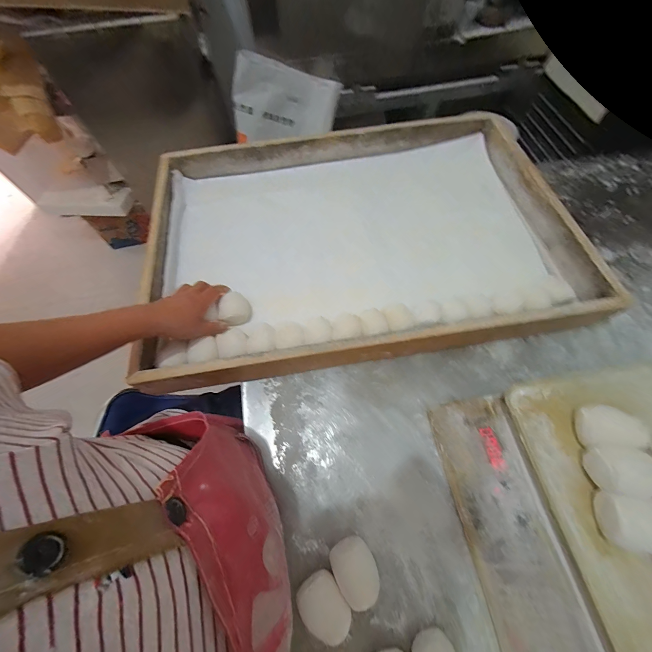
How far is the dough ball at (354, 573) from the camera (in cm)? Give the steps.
Opposite edges: (342, 539), (370, 608)
Actual size ≈ 9.6 cm
Size in pixels = sqrt((370 - 342)^2 + (608 - 539)^2) = 74 px
Focal length ≈ 290 px
Distance = focal length * actual size / size in pixels = 290 * 9.6 / 74 = 37.6 cm
